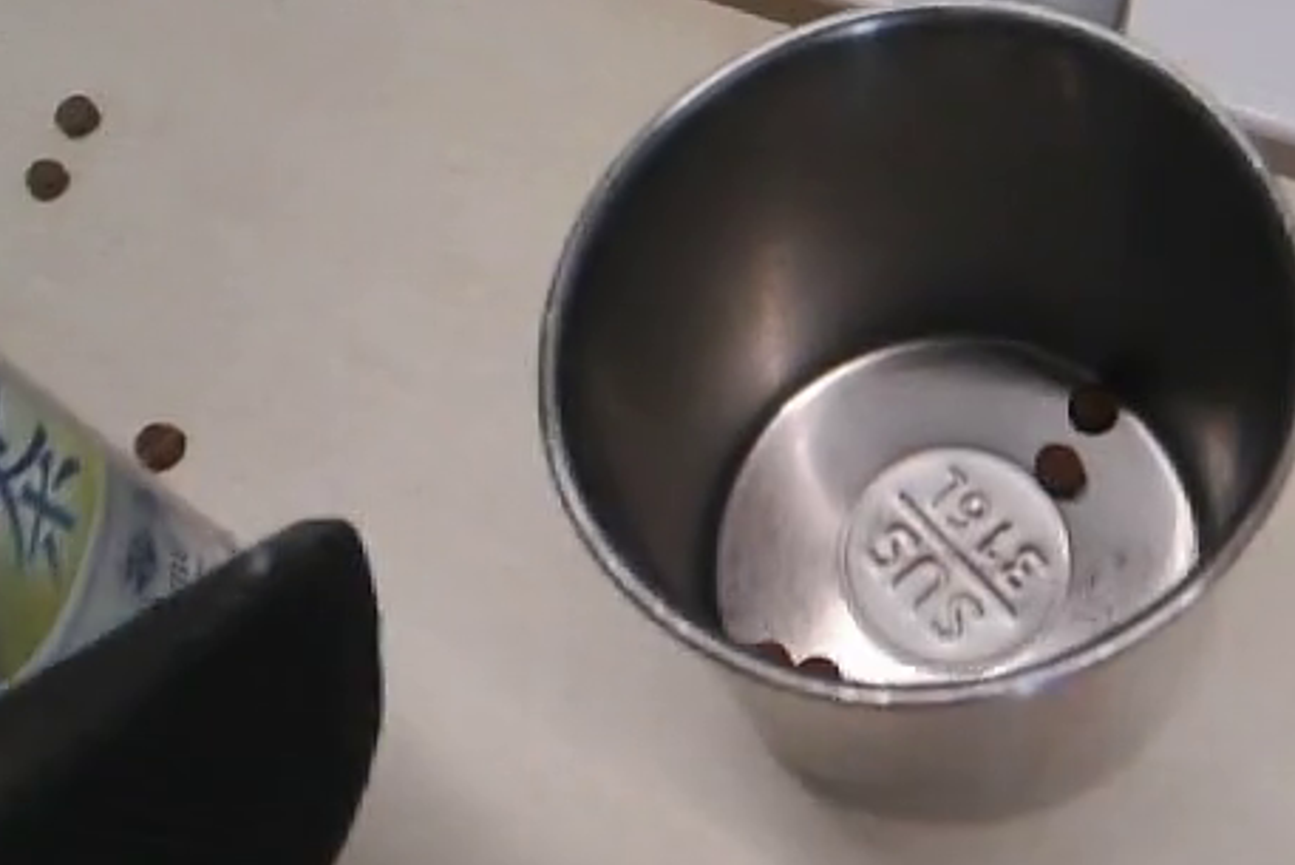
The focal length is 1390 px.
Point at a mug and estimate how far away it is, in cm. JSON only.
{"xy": [925, 341], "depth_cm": 23.8}
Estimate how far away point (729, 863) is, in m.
0.205
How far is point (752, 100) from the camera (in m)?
0.183
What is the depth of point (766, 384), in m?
0.228
